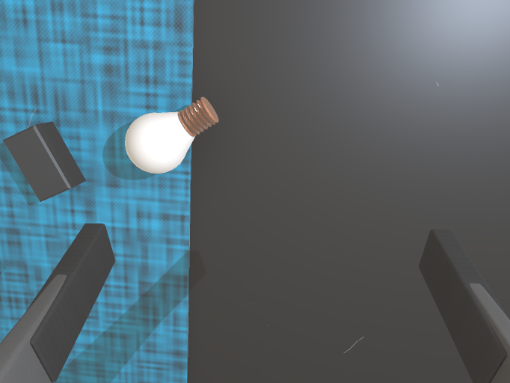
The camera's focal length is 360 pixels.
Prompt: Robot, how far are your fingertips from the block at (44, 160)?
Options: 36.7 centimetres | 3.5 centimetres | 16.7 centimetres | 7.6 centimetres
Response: 16.7 centimetres

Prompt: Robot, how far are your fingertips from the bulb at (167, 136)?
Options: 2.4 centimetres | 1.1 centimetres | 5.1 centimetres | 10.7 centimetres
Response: 10.7 centimetres

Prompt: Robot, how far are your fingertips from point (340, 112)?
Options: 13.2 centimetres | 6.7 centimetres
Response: 13.2 centimetres

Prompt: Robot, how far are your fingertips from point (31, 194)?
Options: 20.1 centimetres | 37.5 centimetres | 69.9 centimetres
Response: 20.1 centimetres

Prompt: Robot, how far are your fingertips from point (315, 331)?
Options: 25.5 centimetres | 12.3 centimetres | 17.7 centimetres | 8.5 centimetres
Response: 17.7 centimetres

